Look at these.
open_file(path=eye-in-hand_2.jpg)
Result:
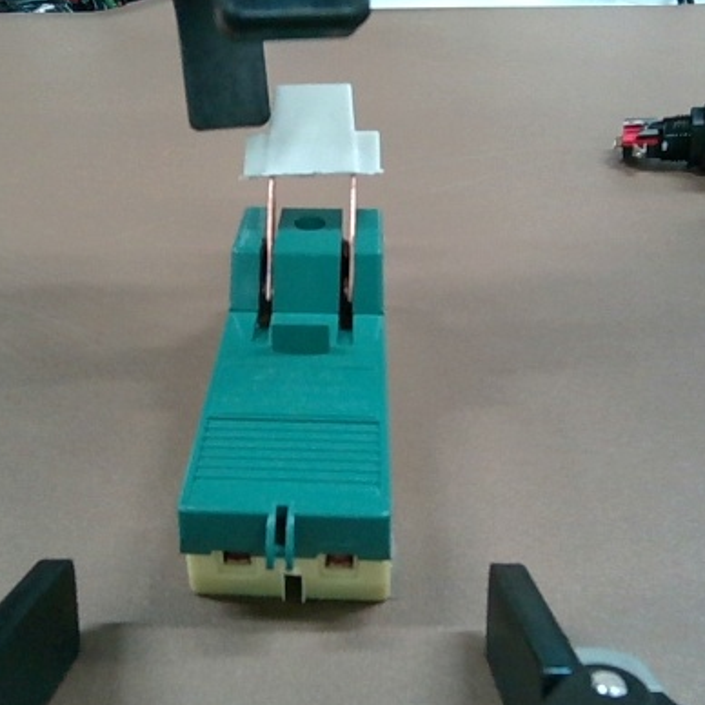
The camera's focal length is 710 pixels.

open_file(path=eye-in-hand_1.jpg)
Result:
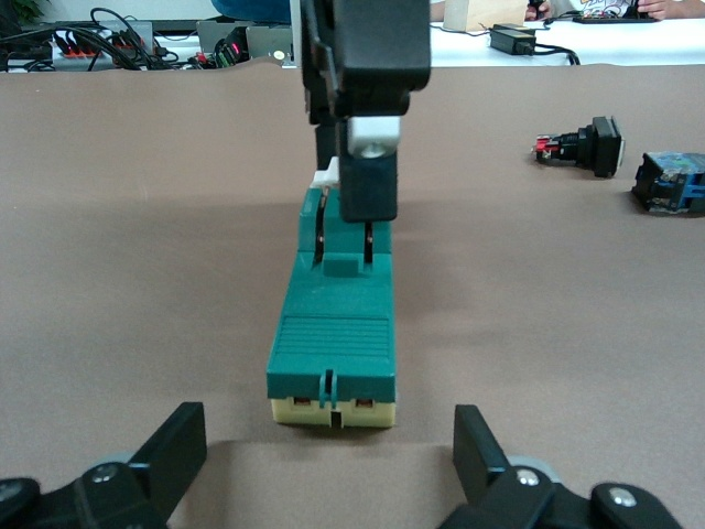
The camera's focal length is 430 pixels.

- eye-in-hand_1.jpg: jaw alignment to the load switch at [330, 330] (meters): right 0.001, up 0.041
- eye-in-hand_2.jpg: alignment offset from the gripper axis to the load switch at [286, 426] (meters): right 0.002, up 0.043
